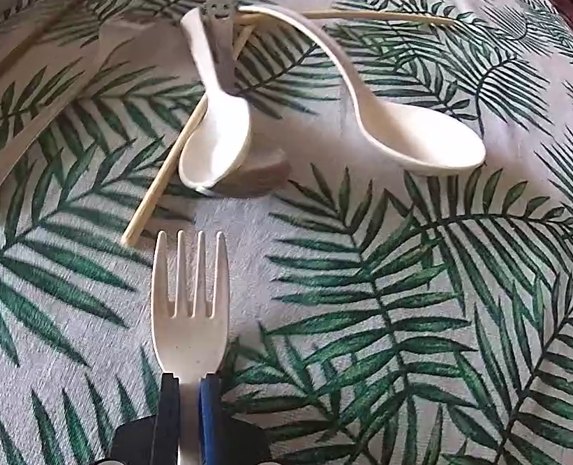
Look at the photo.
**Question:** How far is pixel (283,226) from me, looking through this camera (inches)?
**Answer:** Its depth is about 6.4 inches.

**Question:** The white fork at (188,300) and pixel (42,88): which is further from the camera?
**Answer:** Pixel (42,88) lies farther out.

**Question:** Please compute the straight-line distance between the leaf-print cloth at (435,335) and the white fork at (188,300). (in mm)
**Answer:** Looks like 91 millimetres.

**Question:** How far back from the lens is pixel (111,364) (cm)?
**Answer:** Close to 12.3 centimetres.

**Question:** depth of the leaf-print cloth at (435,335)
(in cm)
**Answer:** About 15.0 centimetres.

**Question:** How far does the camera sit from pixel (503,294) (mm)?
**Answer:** That's 167 millimetres.

